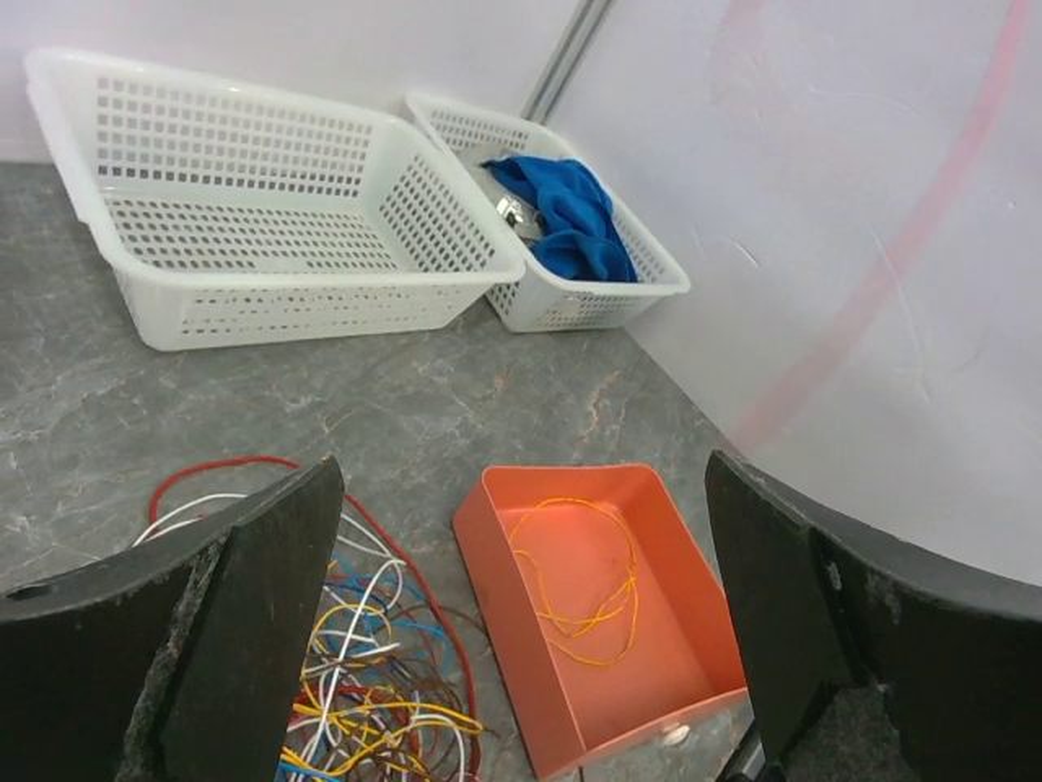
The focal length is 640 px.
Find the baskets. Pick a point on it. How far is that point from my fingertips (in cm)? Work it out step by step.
Where the fingertips would meet: at (523, 473), depth ≈ 14.9 cm
Baskets: at (275, 310), depth ≈ 46.6 cm
Ahead = object depth - fingertip depth = 46.6 - 14.9 = 31.7 cm
Right of the fingertips ≈ -18.5 cm
Down from the fingertips ≈ -7.9 cm
Total distance = √(ahead² + right² + down²) = √(31.7² + (-18.5)² + (-7.9)²) = 37.5 cm
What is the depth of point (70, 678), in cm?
6.2
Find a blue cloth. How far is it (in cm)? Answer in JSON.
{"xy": [564, 212], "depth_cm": 71.3}
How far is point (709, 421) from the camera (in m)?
0.79
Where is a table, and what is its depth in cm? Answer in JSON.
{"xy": [129, 408], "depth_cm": 42.4}
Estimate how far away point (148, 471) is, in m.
0.40
